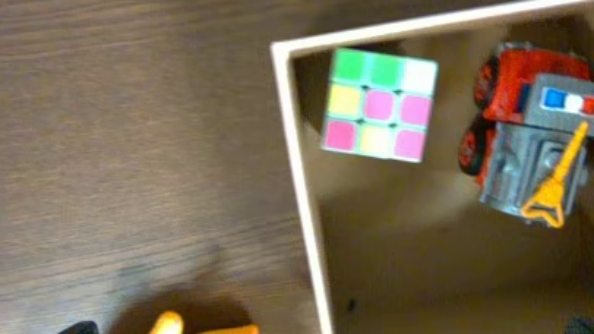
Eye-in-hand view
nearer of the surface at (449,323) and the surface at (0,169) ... the surface at (449,323)
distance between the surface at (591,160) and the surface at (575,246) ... 2.8 inches
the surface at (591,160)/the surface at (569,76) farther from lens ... the surface at (591,160)
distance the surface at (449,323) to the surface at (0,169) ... 12.7 inches
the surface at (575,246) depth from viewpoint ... 12.6 inches
